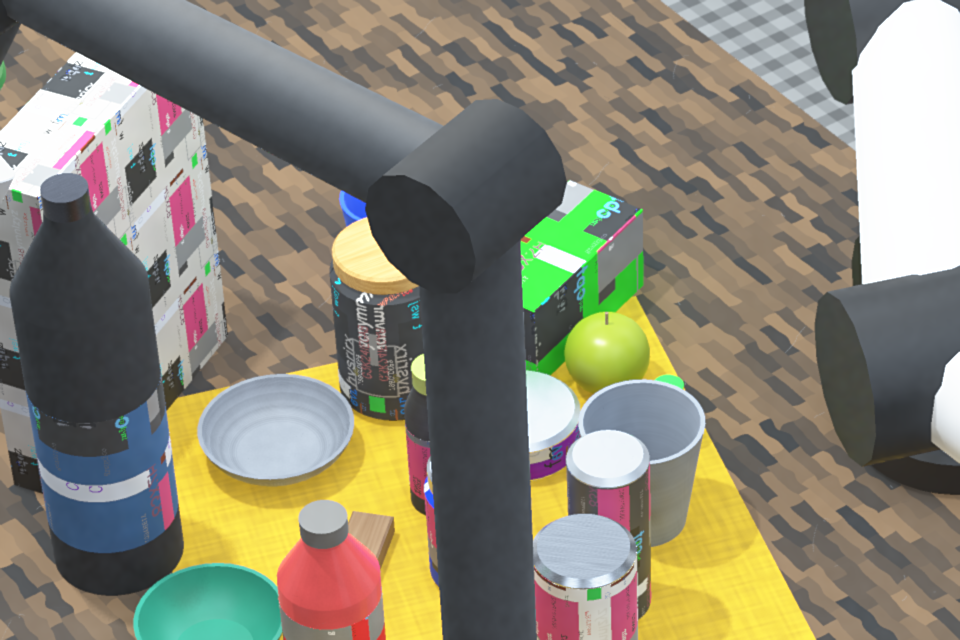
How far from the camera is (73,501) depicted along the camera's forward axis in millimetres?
2179

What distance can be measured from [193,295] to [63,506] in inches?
9.16

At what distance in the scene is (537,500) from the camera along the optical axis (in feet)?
7.495

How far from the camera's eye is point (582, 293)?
237.7 cm

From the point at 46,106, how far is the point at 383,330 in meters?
0.281

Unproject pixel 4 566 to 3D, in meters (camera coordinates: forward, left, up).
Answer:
(2.256, 0.321, -0.166)

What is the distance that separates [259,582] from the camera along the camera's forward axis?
219.4cm

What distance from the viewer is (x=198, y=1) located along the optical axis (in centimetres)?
275.9

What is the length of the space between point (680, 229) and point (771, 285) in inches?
3.69

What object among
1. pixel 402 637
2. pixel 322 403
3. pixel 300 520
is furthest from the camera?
pixel 322 403

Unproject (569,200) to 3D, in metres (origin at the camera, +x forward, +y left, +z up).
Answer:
(2.418, -0.065, 0.086)

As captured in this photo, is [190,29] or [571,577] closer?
[190,29]

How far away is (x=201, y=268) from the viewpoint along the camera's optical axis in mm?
2361

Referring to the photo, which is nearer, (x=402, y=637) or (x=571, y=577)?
(x=571, y=577)

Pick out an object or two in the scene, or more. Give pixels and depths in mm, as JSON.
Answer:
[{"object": "bowl", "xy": [276, 429], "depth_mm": 2345}]

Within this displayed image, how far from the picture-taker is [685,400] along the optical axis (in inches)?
87.82

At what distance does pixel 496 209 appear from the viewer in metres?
1.476

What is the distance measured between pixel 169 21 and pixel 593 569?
1.876 feet
